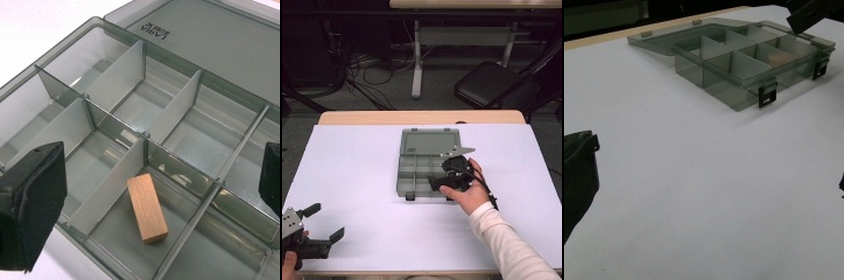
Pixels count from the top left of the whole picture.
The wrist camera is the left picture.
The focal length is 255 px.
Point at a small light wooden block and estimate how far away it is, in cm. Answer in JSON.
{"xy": [146, 208], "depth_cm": 14.0}
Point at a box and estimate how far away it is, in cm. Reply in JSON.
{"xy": [115, 70], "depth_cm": 17.5}
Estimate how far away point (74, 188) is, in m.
0.17
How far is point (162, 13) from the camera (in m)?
0.25
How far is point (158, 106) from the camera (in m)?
0.20
